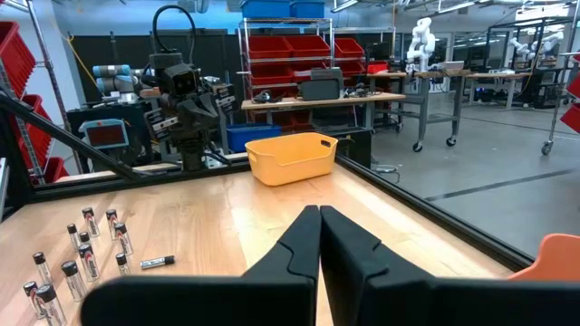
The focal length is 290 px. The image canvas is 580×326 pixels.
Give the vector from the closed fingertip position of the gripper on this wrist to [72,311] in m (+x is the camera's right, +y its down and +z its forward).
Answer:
(-0.258, 0.147, 0.218)

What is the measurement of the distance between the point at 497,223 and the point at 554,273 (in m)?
2.12

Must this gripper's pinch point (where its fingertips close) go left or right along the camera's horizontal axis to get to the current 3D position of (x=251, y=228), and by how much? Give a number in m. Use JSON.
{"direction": "left", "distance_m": 0.076}

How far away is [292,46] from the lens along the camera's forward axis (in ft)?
11.65

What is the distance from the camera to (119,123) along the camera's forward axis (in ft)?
7.97

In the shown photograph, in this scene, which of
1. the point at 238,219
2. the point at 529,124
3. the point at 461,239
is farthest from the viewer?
the point at 529,124

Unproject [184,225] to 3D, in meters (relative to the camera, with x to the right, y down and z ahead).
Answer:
(-0.183, 0.103, 0.501)

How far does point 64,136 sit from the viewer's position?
0.62 m

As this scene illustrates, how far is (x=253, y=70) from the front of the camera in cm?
351.9

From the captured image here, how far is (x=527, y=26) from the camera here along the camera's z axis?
477.2 centimetres

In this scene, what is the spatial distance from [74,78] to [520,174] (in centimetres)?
536.0

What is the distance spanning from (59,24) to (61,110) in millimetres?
2964

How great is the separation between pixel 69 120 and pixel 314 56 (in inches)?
104.43

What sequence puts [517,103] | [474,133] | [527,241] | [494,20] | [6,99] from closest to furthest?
[6,99] < [527,241] < [474,133] < [494,20] < [517,103]

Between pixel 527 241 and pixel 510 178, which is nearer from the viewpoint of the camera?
pixel 527 241

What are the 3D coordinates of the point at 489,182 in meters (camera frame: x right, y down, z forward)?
(1.812, 0.156, 2.665)

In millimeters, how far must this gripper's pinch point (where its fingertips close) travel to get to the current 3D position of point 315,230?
28

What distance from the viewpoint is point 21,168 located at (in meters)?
0.61

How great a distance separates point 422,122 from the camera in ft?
11.78

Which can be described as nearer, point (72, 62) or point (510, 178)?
point (510, 178)

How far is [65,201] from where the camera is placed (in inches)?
24.86

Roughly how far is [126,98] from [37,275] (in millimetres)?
2573

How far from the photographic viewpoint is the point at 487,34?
495.7 cm

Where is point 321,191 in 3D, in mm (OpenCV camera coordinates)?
(62, 55, 614)

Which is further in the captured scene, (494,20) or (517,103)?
(517,103)

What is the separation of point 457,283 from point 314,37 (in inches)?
155.39

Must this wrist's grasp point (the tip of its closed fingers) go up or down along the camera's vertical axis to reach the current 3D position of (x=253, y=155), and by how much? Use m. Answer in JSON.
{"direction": "up", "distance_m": 0.041}
